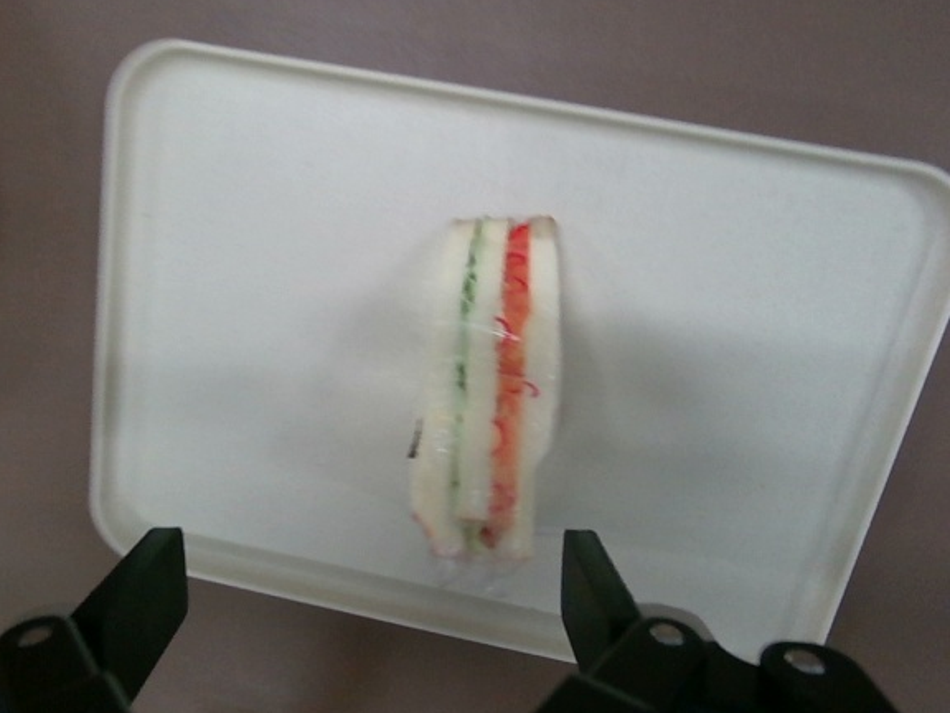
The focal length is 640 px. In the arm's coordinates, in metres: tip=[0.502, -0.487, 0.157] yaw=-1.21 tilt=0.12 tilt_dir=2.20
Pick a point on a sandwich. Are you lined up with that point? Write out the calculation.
Sandwich: pixel (492, 393)
Spot straight below the gripper: (419, 427)
Gap right in the picture ≈ 0.028 m
Gap up in the picture ≈ 0.014 m
Picture right, in the arm's axes = (cos(yaw), sin(yaw)) = (cos(-1.21), sin(-1.21)) = (0.353, -0.936)
Picture up, in the arm's axes = (-sin(yaw), cos(yaw)) = (0.936, 0.353)
Move = gap right × picture right + gap up × picture up = 0.028 × (0.353, -0.936) + 0.014 × (0.936, 0.353) = (0.023, -0.021) m
Goal = tip + move = (0.502, -0.487) + (0.023, -0.021) = (0.525, -0.508) m
Distance to move = √(0.023² + (-0.021)²) = 0.031 m
Lined up (within 0.02 m)? 0.031 ≥ 0.02, so no
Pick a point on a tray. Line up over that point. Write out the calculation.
Tray: pixel (259, 259)
Spot straight below the gripper: (419, 427)
Gap right in the picture ≈ -0.086 m
Gap up in the picture ≈ 0.058 m
Picture right, in the arm's axes = (cos(yaw), sin(yaw)) = (cos(-1.21), sin(-1.21)) = (0.353, -0.936)
Picture up, in the arm's axes = (-sin(yaw), cos(yaw)) = (0.936, 0.353)
Move = gap right × picture right + gap up × picture up = -0.086 × (0.353, -0.936) + 0.058 × (0.936, 0.353) = (0.024, 0.101) m
Goal = tip + move = (0.502, -0.487) + (0.024, 0.101) = (0.526, -0.386) m
Distance to move = √(0.024² + 0.101²) = 0.104 m
Lined up before the move (within 0.02 m)? 0.104 ≥ 0.02, so no
